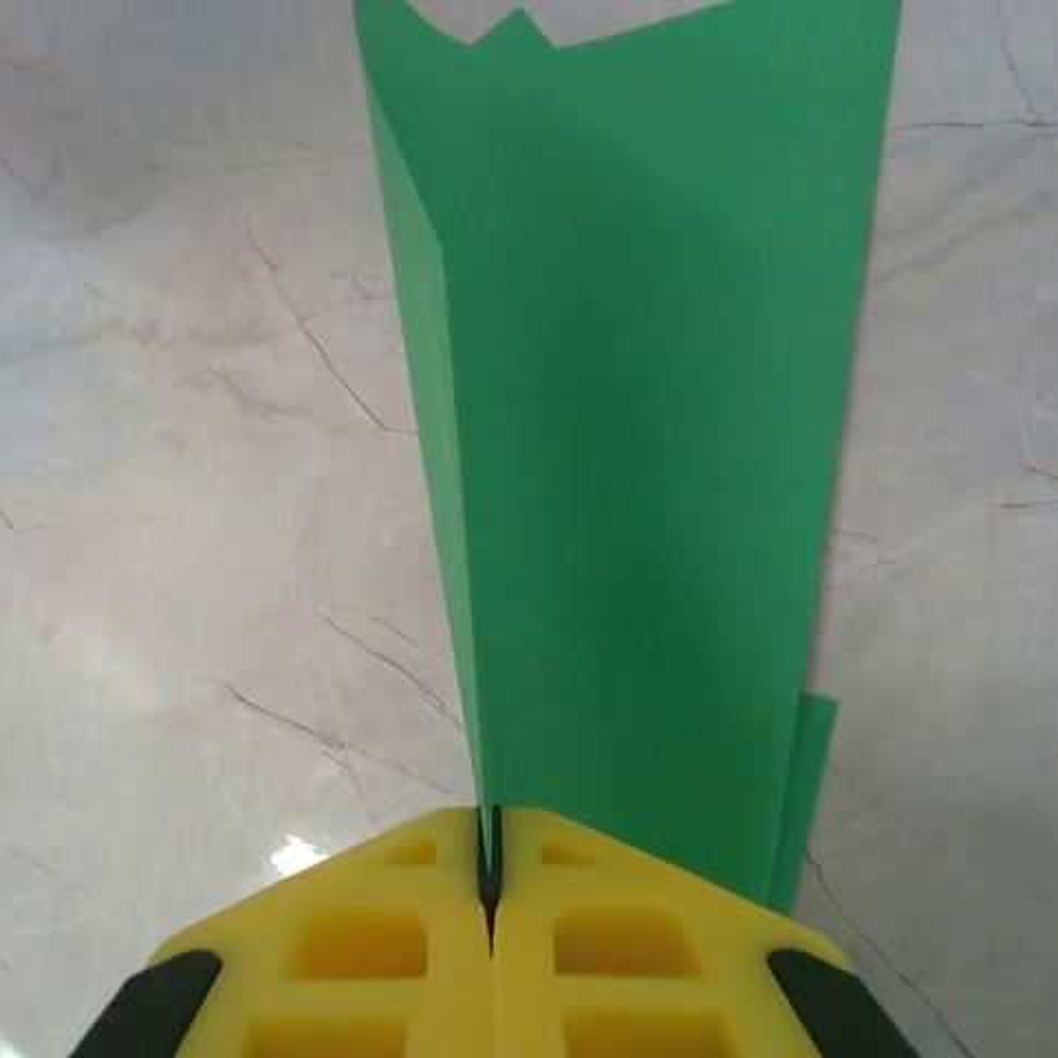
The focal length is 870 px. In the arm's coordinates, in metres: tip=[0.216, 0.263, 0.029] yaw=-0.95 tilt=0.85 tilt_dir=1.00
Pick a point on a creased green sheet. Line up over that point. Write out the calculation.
Creased green sheet: at (629, 219)
Going straight down, the gripper lands at: (559, 851)
Gap right in the image ~ 0.017 m
Gap up in the image ~ 0.090 m
Image right, in the arm's axes = (cos(yaw), sin(yaw)) = (cos(-0.95), sin(-0.95)) = (0.582, -0.813)
Image up, in the arm's axes = (-sin(yaw), cos(yaw)) = (0.813, 0.582)
Move = gap right * image right + gap up * image up = 0.017 * (0.582, -0.813) + 0.090 * (0.813, 0.582) = (0.083, 0.039) m
New position = tip + move = (0.216, 0.263) + (0.083, 0.039) = (0.299, 0.302) m
Length of the move = sqrt(0.083**2 + 0.039**2) = 0.092 m
Already lined up (within 0.02 m)? 0.092 >= 0.02, so no
